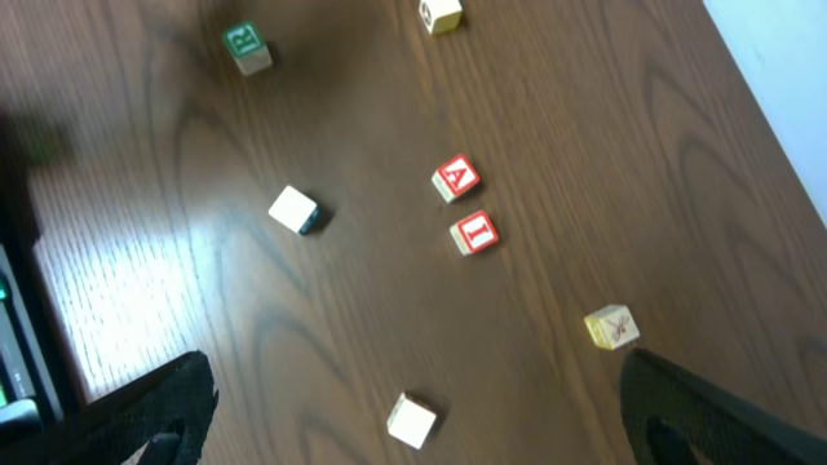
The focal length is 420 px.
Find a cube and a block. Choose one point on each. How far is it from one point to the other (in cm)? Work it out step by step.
Cube: at (246, 44), depth: about 37.4 cm
Block: at (610, 323), depth: about 37.9 cm
Offset in the image plane: about 41.5 cm
Depth offset = 37.9 - 37.4 = 0.5 cm
Straight-line distance = sqrt(offset in the image plane^2 + depth offset^2) = sqrt(41.5^2 + 0.5^2) = 41.5 cm
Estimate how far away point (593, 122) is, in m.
0.439
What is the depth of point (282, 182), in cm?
39.2
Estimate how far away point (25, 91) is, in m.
0.376
